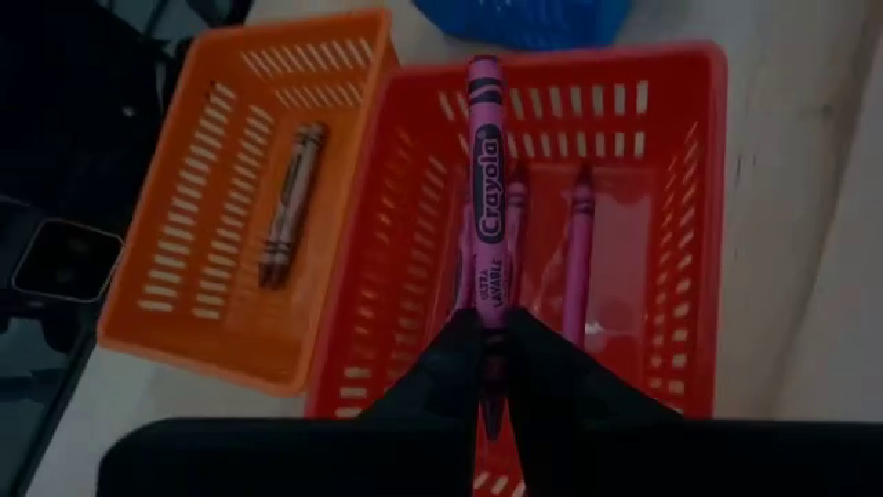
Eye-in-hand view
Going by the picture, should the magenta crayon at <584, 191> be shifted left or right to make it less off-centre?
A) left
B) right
A
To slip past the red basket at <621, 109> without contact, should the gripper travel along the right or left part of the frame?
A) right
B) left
B
